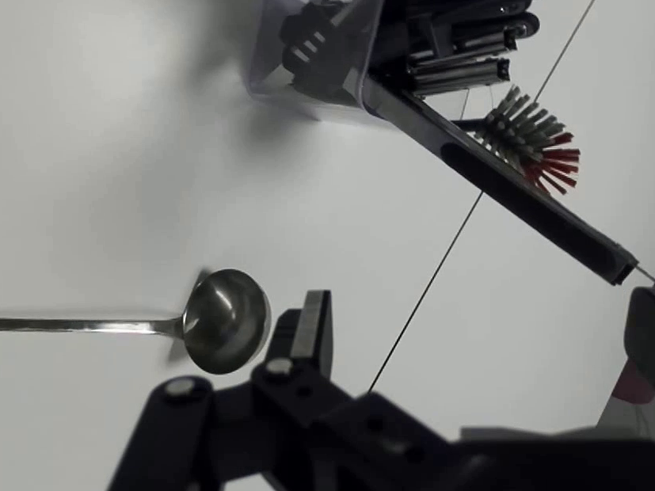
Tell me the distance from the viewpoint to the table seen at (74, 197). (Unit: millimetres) From the lens, the table seen at (74, 197) is about 423 millimetres away.
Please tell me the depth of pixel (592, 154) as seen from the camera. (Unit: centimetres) The range from the camera to pixel (592, 154) is 86.7 centimetres.
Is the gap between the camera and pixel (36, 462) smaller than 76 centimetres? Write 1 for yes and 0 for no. 1
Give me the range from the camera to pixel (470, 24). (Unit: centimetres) From the lens, pixel (470, 24) is about 36.0 centimetres away.
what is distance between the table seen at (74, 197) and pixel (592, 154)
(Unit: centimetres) The Euclidean distance from the table seen at (74, 197) to pixel (592, 154) measures 77.9 centimetres.
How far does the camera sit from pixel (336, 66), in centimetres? Pixel (336, 66) sits 37.3 centimetres from the camera.
